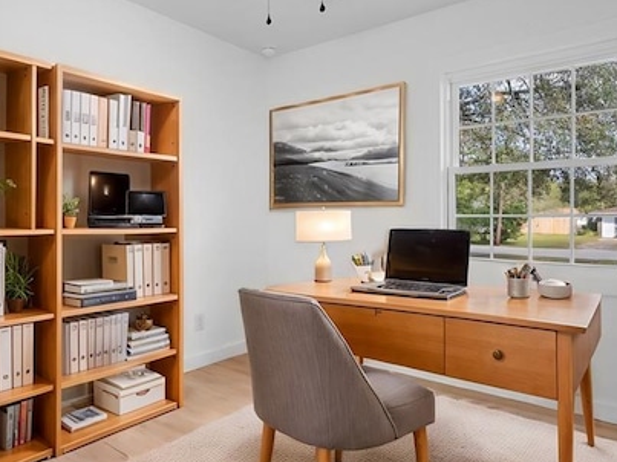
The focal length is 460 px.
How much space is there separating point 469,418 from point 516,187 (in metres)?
1.48

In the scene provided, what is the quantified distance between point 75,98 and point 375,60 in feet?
7.15

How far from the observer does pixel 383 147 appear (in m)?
3.54

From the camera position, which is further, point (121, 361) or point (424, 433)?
point (121, 361)

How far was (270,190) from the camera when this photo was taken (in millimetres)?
4219

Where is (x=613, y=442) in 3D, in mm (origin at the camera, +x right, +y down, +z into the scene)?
(1546, 1077, 2433)

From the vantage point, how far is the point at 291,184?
4061 mm

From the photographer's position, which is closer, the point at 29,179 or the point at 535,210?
the point at 29,179

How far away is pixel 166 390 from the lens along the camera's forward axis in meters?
2.94

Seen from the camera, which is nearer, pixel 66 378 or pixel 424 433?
pixel 424 433

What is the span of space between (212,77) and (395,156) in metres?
1.61

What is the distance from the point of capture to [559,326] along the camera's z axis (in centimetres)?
158

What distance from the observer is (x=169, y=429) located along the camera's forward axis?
8.46 ft

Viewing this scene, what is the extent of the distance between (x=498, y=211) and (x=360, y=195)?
3.34ft

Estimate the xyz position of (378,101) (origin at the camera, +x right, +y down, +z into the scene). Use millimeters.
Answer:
(533, -988, 3544)

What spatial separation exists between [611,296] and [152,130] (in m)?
2.95

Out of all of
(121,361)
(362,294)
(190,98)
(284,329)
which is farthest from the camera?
(190,98)

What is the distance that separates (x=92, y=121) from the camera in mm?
2552

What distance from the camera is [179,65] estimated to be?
136 inches

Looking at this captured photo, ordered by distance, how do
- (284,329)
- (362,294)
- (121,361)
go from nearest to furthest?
1. (284,329)
2. (362,294)
3. (121,361)

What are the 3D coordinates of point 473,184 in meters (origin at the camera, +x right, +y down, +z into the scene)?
(1.14, -0.33, 3.25)

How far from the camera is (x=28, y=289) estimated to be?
2.41 meters

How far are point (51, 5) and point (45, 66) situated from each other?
69 centimetres
